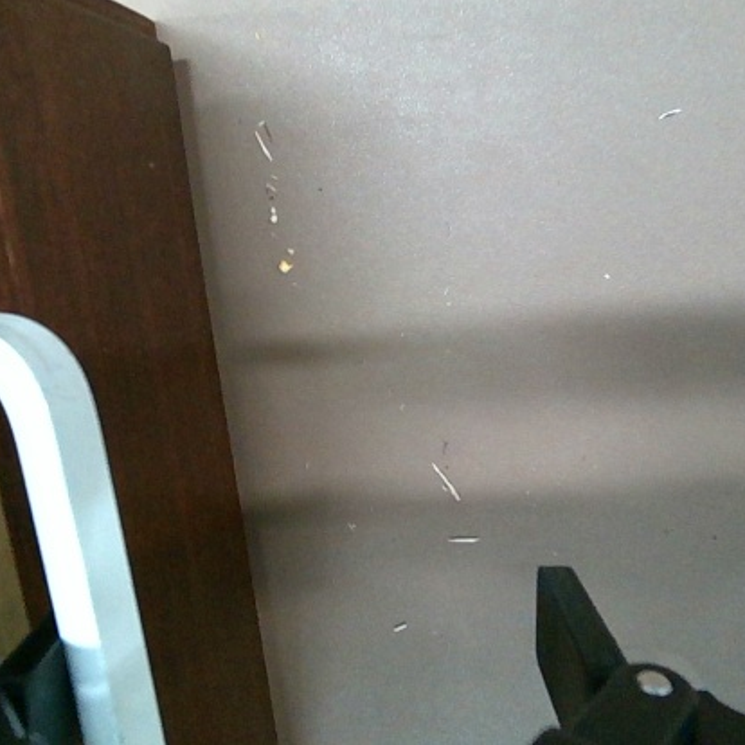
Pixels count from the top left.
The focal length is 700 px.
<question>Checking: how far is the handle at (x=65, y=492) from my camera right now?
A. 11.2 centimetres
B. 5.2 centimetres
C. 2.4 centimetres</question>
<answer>A. 11.2 centimetres</answer>
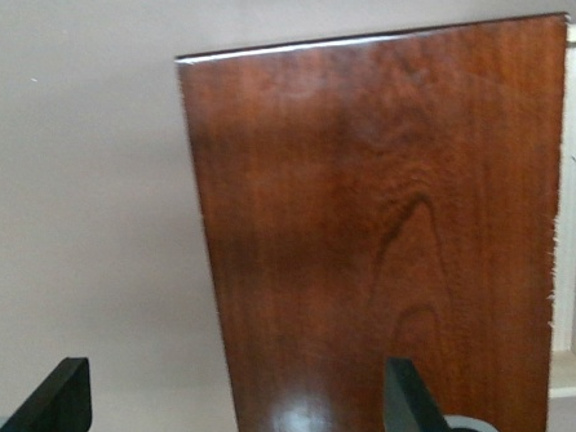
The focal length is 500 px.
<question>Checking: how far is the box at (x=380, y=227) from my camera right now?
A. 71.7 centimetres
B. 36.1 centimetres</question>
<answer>B. 36.1 centimetres</answer>
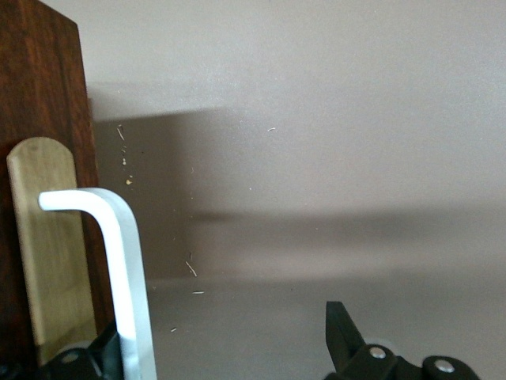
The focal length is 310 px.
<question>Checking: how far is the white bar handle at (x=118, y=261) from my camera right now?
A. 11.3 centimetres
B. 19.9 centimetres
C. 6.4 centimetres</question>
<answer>A. 11.3 centimetres</answer>
